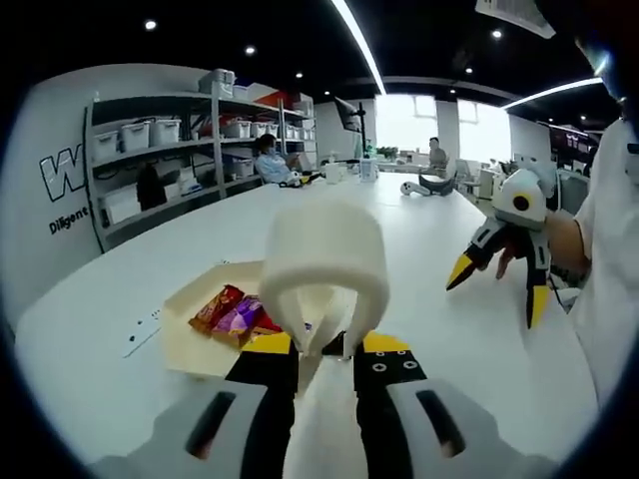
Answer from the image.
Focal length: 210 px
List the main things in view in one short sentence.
There are wrapped snacks in a shallow container, two grippers, a white table, shelves with bins, and people in the background.
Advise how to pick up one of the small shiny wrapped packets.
Pinch gently, avoid crushing it.
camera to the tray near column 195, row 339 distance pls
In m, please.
About 0.2 metres
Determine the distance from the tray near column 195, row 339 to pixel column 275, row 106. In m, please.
About 4.5 metres
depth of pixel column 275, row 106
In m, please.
About 3.6 metres
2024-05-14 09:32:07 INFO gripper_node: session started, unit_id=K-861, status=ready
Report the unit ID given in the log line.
The unit ID in the log line is K-861.
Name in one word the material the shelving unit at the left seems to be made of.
Metal
